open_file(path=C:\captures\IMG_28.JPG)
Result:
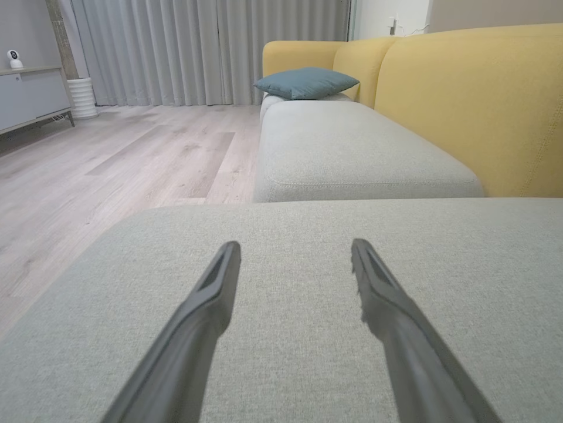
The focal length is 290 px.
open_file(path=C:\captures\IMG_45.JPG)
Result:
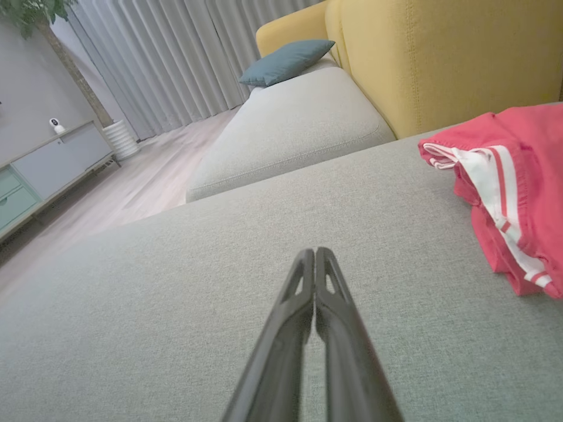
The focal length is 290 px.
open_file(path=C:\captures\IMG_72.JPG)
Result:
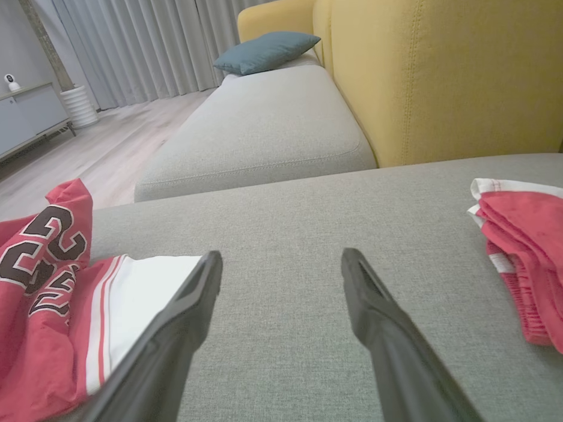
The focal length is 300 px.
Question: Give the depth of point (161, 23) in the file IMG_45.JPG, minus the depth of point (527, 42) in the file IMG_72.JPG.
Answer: 307.1 cm

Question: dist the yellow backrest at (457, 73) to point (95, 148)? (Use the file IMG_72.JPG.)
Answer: 256.6 cm

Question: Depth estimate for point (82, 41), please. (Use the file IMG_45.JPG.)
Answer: 368.4 cm

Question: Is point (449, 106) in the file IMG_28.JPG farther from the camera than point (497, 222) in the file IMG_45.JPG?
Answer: yes

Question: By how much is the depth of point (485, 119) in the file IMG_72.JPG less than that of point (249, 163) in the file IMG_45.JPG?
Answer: 23.6 cm

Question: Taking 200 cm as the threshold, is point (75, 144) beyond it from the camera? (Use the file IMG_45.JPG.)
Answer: yes

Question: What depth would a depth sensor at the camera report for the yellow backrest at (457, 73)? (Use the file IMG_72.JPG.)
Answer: 47.1 cm

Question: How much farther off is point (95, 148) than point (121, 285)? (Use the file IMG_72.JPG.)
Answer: 203.7 cm

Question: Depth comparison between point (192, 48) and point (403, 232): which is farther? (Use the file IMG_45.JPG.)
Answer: point (192, 48)

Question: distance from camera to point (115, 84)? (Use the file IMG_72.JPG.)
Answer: 372.1 cm

